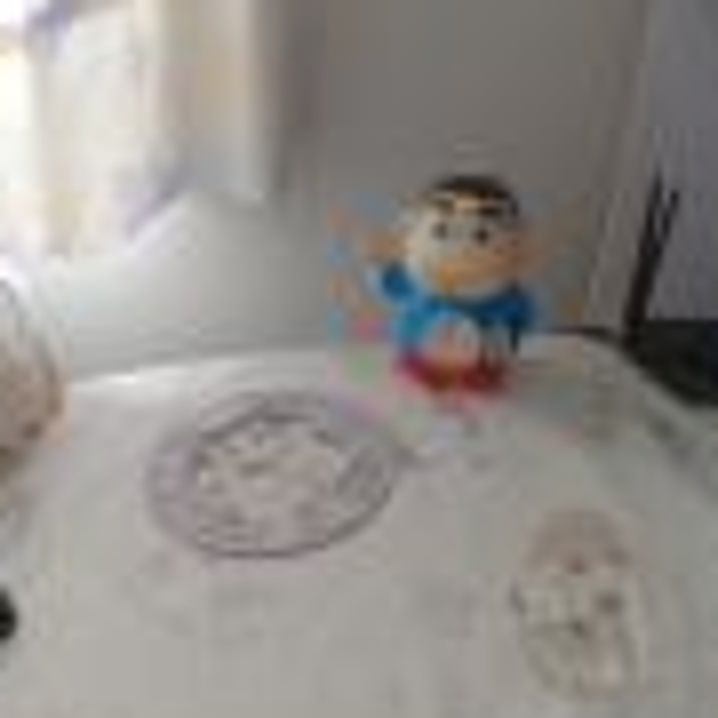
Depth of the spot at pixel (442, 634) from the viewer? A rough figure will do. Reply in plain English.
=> Close to 46 cm.
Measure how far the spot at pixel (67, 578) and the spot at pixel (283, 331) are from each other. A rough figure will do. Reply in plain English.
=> Around 57 cm, point to point.
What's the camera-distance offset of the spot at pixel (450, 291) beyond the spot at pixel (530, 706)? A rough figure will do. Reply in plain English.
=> Roughly 23 cm.
